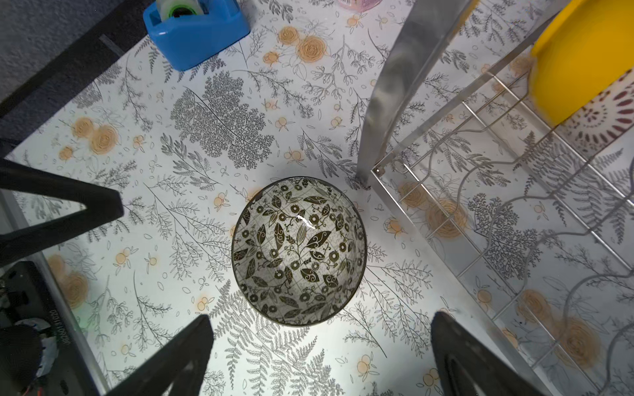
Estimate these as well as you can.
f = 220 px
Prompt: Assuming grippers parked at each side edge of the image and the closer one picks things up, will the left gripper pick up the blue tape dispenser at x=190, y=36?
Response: Yes.

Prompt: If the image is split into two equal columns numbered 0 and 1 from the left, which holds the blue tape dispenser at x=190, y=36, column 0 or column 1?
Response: Column 0.

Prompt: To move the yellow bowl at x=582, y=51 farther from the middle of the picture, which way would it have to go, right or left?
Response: Right.

